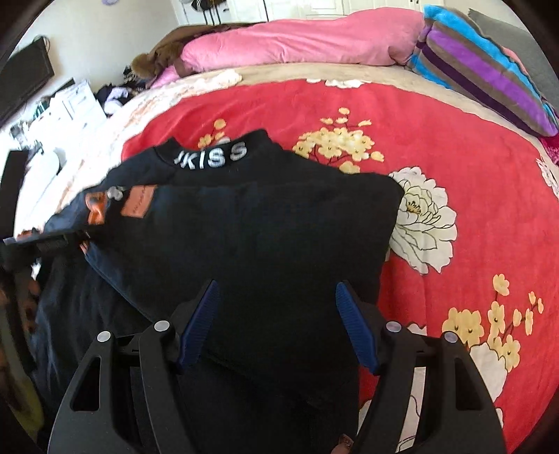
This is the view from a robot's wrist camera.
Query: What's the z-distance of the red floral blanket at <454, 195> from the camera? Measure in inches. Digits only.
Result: 6.1
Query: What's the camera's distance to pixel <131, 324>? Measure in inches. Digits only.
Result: 4.8
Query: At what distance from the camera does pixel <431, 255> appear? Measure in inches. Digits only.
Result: 5.1
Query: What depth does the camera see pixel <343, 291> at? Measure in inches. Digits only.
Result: 3.9
